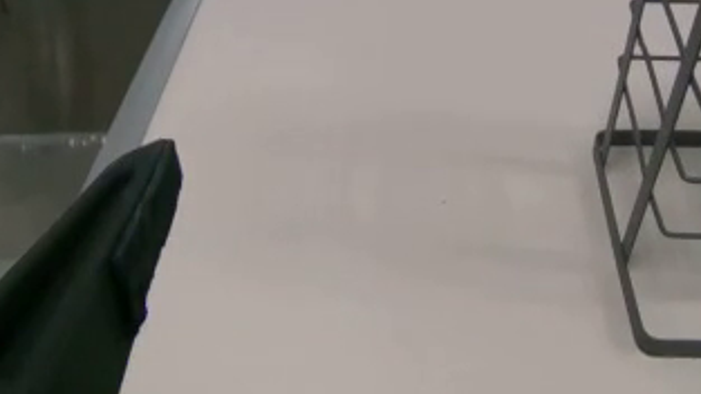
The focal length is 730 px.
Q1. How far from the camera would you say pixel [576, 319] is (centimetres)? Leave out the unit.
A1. 32.8

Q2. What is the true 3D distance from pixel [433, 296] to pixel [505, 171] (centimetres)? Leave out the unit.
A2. 9.8

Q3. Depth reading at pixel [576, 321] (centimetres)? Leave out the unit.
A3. 32.7

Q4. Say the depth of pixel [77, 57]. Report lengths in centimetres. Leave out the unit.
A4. 65.3

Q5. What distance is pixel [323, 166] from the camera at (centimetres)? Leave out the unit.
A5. 41.6

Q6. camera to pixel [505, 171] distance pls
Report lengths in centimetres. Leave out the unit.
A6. 40.3

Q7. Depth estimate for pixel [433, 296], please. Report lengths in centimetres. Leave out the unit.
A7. 34.4

